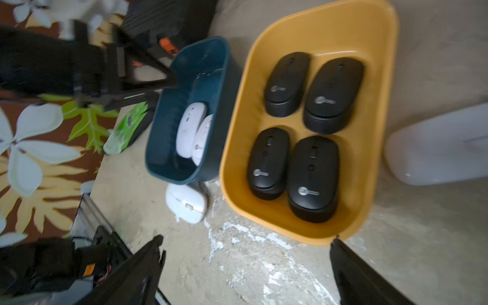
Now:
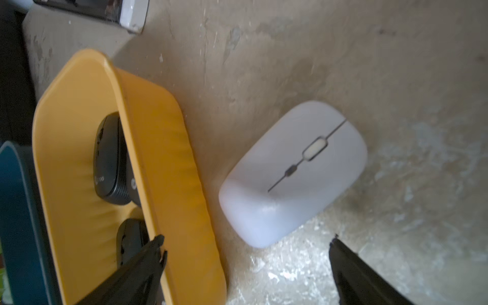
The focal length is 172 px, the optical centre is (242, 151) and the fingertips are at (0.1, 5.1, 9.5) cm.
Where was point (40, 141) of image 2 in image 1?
[258, 45]
